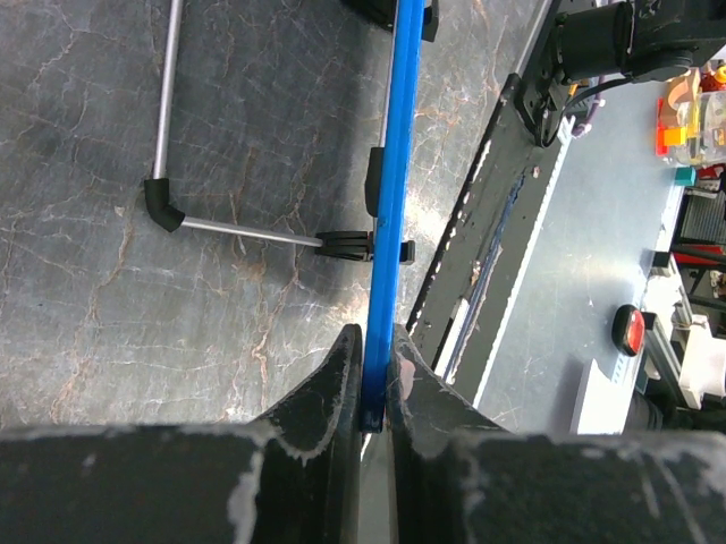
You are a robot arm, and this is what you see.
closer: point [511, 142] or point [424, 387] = point [424, 387]
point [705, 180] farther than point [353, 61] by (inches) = 137
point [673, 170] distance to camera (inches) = 33
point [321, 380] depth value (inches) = 4
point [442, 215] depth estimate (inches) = 15
